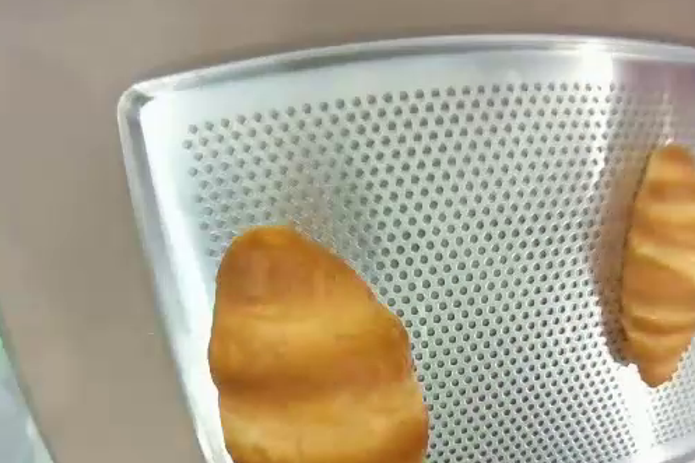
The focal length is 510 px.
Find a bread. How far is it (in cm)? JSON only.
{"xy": [325, 424], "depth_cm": 9.7}
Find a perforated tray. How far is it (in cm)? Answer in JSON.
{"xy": [467, 167], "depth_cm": 24.8}
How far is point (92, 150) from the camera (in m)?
0.236
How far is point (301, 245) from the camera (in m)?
0.103
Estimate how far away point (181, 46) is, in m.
0.222
